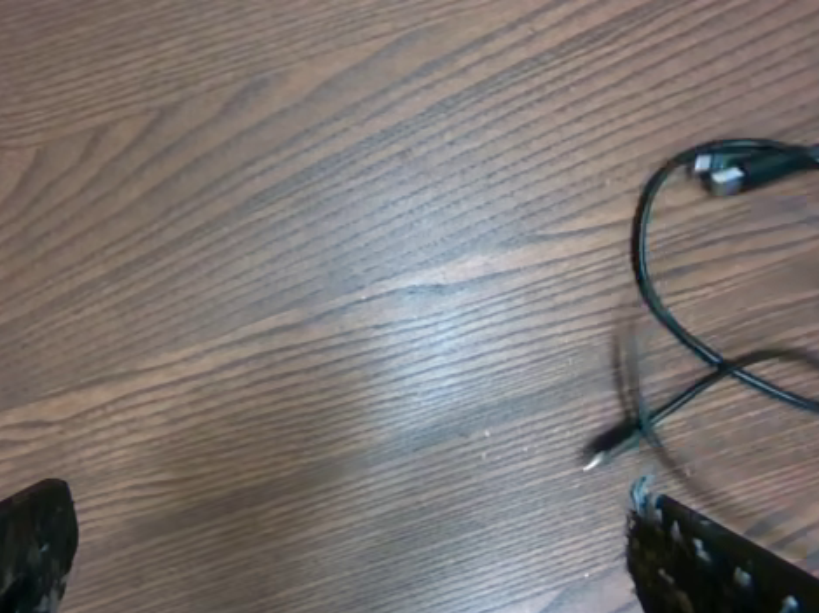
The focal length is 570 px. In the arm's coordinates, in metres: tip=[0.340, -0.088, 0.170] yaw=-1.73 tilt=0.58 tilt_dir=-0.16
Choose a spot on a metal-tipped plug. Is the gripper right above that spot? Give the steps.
Metal-tipped plug: at (599, 458)
Where the gripper would land: (357, 432)
Error right in the picture: about 0.115 m
Error up in the picture: about -0.012 m
Picture right, in the arm's axes = (cos(yaw), sin(yaw)) = (cos(-1.73), sin(-1.73)) = (-0.159, -0.987)
Picture up, in the arm's axes = (-sin(yaw), cos(yaw)) = (0.987, -0.159)
Move = error right * picture right + error up * picture up = 0.115 * (-0.159, -0.987) + (-0.012) * (0.987, -0.159) = (-0.030, -0.112) m
Target = tip + move = (0.340, -0.088) + (-0.030, -0.112) = (0.310, -0.200) m
Distance to move = sqrt((-0.030)^2 + (-0.112)^2) = 0.116 m
Lined up (within 0.02 m)? 0.116 >= 0.02, so no
